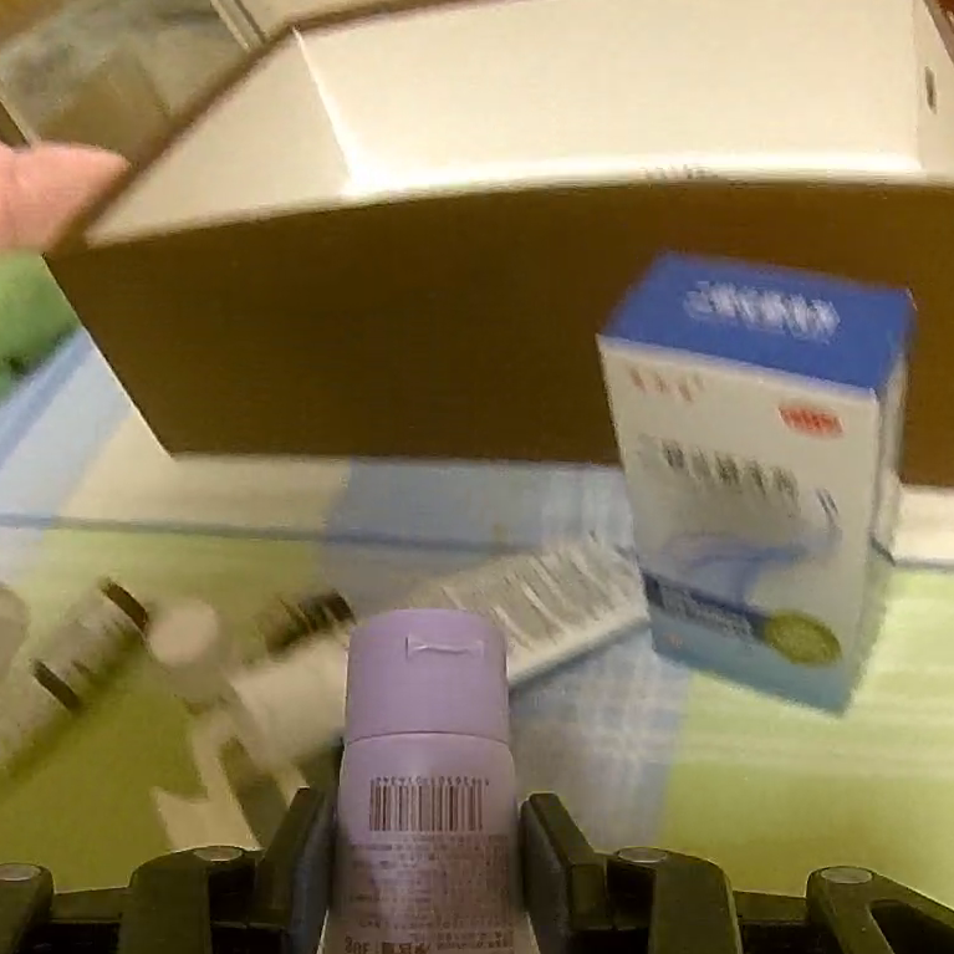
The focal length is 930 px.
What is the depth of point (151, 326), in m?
0.342
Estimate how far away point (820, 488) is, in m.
0.192
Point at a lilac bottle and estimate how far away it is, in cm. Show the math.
Position in the image: (424, 802)
Edge pixels: (336, 840), (516, 840)
Size in pixels = 516 - 336 = 180 px
Physical size ≈ 2.5 cm
Depth = focal length · physical size / size in pixels = 930 · 2.5 / 180 = 12.9 cm
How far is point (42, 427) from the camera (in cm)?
46.6
